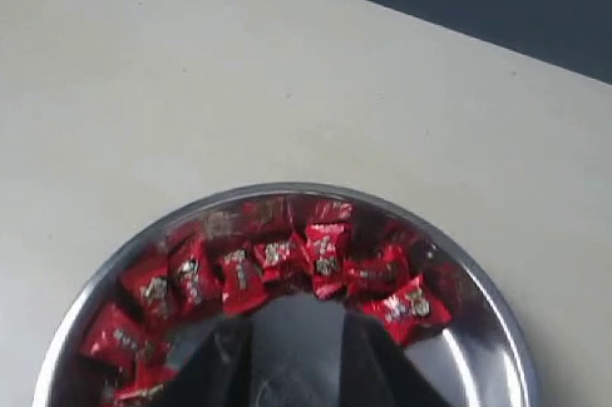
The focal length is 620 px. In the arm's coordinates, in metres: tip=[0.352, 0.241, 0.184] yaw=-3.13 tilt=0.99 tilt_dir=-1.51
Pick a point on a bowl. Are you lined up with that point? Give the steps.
Bowl: at (504, 321)
Where the gripper would land if lowered vertically: below the picture
Gap right in the picture ~ 0.091 m
Gap up in the picture ~ 0.085 m
Picture right, in the arm's axes = (cos(yaw), sin(yaw)) = (cos(-3.13), sin(-3.13)) = (-1.000, -0.012)
Picture up, in the arm's axes = (-sin(yaw), cos(yaw)) = (0.012, -1.000)
Move = gap right * picture right + gap up * picture up = 0.091 * (-1.000, -0.012) + 0.085 * (0.012, -1.000) = (-0.090, -0.086) m
New position = tip + move = (0.352, 0.241) + (-0.090, -0.086) = (0.262, 0.155) m
Distance to move = sqrt((-0.090)**2 + (-0.086)**2) = 0.124 m
Lined up (within 0.02 m)? 0.124 >= 0.02, so no
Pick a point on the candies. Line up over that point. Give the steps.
Candies: at (277, 263)
Where the gripper would land if lowered vertically: below the picture
Gap right in the picture ~ -0.023 m
Gap up in the picture ~ 0.131 m
Picture right, in the arm's axes = (cos(yaw), sin(yaw)) = (cos(-3.13), sin(-3.13)) = (-1.000, -0.012)
Picture up, in the arm's axes = (-sin(yaw), cos(yaw)) = (0.012, -1.000)
Move = gap right * picture right + gap up * picture up = -0.023 * (-1.000, -0.012) + 0.131 * (0.012, -1.000) = (0.025, -0.131) m
New position = tip + move = (0.352, 0.241) + (0.025, -0.131) = (0.377, 0.110) m
Distance to move = sqrt(0.025**2 + (-0.131)**2) = 0.133 m
Lined up before the move (within 0.02 m)? 0.133 >= 0.02, so no
